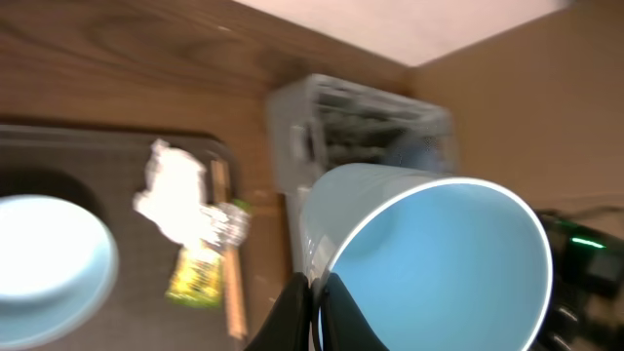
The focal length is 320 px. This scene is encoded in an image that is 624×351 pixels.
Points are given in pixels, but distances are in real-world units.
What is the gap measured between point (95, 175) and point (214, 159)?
142mm

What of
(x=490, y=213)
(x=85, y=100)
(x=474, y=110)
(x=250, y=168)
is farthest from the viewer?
(x=474, y=110)

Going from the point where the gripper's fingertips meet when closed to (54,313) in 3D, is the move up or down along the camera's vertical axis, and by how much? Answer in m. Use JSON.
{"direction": "down", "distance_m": 0.093}

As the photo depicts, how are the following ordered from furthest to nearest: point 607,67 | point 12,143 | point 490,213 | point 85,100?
point 607,67
point 85,100
point 12,143
point 490,213

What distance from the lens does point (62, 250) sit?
1.024 ft

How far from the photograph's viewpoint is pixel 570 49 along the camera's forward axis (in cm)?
66.7

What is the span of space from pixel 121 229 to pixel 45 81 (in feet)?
0.56

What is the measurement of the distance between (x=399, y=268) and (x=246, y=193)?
0.36 metres

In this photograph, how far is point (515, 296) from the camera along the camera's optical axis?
105 mm

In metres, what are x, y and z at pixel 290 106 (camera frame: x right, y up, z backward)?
(-0.037, 0.107, -0.488)

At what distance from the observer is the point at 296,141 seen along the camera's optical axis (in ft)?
1.58

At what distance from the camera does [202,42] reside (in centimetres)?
45.7

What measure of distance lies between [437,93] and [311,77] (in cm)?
53.9

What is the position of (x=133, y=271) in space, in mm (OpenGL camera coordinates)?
(-205, -108, -355)

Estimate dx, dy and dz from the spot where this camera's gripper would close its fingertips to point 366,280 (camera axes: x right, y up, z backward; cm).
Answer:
(2.6, -1.6, -5.6)

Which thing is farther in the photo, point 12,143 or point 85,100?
point 85,100

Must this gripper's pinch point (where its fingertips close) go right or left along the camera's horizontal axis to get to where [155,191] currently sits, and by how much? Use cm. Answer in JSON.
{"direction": "left", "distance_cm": 18.1}

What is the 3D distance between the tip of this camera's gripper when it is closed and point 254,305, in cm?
40.8

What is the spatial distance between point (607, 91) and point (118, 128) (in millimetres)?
865

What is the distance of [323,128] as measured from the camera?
585 mm

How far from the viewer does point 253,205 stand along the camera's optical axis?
0.48 m

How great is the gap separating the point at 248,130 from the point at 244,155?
0.04 metres

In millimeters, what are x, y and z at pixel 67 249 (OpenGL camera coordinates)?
(-248, -73, -315)

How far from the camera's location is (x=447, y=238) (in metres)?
0.13

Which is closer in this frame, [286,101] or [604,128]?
[286,101]

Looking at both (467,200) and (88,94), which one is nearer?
(467,200)

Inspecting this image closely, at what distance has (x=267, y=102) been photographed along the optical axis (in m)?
0.53
